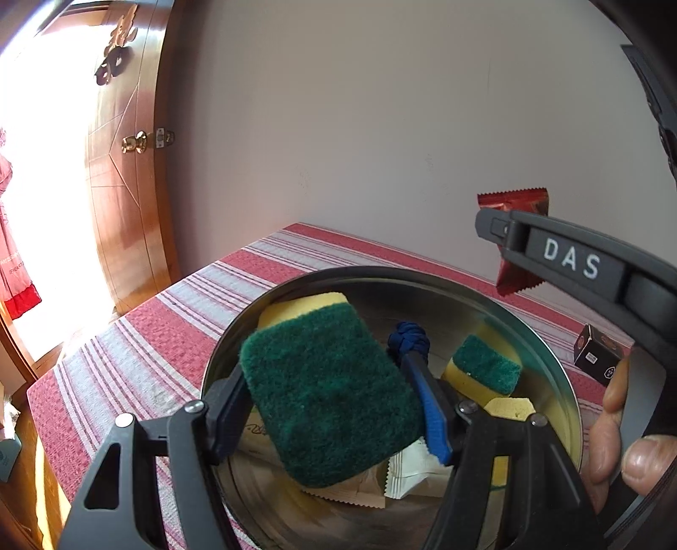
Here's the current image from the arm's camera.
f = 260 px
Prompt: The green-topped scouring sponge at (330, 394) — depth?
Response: 8.4 centimetres.

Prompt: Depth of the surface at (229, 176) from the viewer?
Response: 57.1 centimetres.

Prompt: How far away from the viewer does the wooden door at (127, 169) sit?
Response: 53.9 centimetres.

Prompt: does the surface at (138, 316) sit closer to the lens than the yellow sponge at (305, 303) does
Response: No.

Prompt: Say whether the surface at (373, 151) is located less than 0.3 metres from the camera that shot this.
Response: No.

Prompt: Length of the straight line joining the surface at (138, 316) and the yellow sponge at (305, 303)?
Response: 20.8 centimetres.

